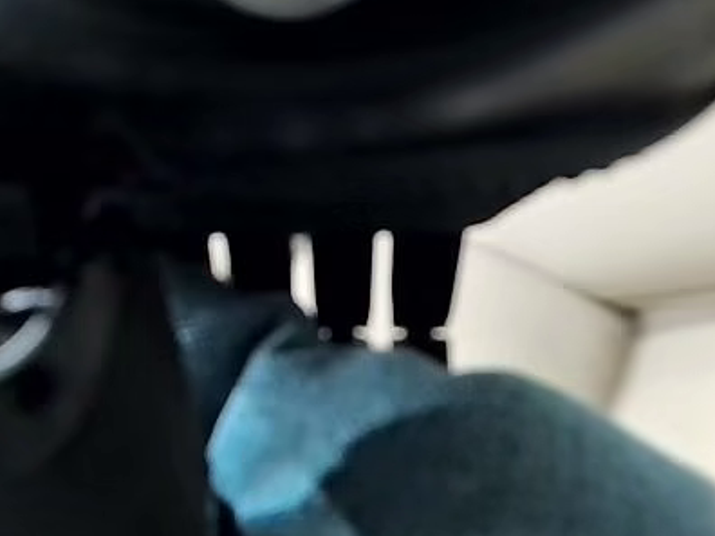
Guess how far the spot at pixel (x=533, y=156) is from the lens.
approx. 2.8 inches

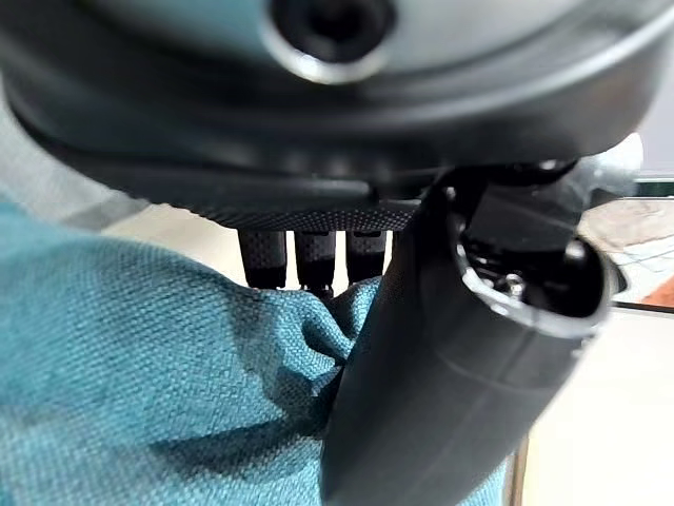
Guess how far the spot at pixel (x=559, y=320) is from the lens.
approx. 2.4 inches

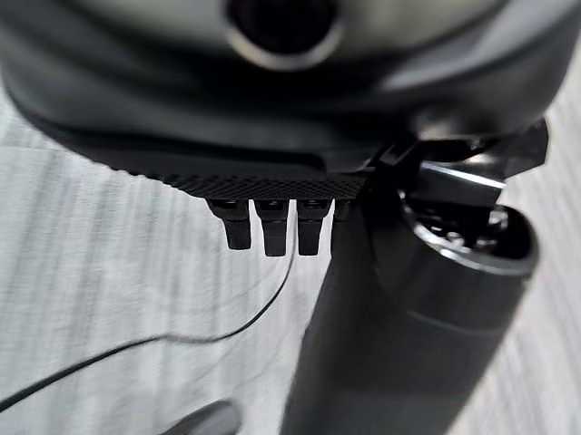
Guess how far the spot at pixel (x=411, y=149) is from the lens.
approx. 2.4 inches

